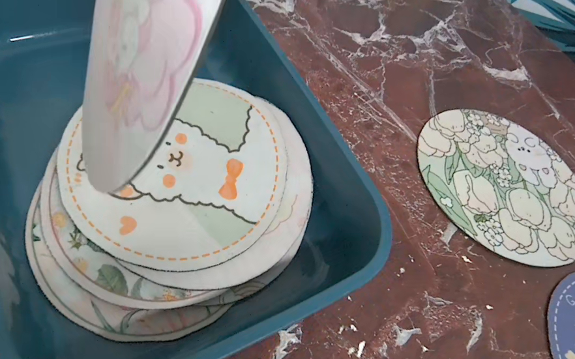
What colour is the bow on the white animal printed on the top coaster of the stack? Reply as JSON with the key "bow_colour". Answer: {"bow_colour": "orange"}
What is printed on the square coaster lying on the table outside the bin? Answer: The coaster with its full design showing on the table is round or oval rather than square, and it has pale flowers and a small white animal printed on it.
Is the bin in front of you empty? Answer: No, there is a stack of round printed coasters in it.
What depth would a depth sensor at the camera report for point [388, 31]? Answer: Estimated at 22.7 inches.
